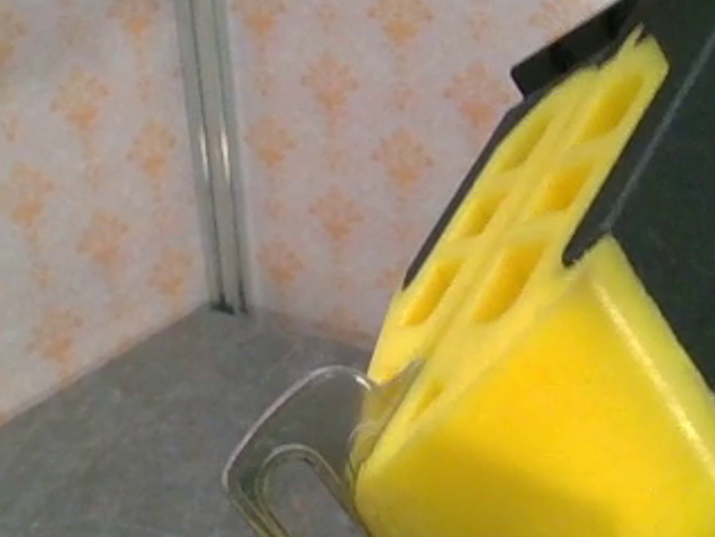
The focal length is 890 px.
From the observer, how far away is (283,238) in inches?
34.93

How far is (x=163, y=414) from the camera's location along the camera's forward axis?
0.708 meters

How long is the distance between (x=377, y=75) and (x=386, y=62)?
15mm

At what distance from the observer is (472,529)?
0.294 ft

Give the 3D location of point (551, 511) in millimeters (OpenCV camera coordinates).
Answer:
(19, 24, 87)

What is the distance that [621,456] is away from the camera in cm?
8.3

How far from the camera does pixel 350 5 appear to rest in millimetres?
755

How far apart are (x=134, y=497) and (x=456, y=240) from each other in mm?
544

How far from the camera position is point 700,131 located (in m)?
0.085

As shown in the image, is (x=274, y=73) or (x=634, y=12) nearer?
(x=634, y=12)

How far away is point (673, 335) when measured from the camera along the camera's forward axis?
0.081 metres

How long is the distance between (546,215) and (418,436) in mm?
28

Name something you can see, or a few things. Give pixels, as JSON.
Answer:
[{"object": "keyring", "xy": [294, 474]}]

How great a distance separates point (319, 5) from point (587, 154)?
0.710m

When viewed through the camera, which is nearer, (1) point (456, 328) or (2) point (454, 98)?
(1) point (456, 328)

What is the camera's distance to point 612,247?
0.264 feet

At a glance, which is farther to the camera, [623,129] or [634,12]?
[634,12]

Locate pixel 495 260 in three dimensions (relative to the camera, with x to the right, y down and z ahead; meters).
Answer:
(0.016, -0.001, 0.100)
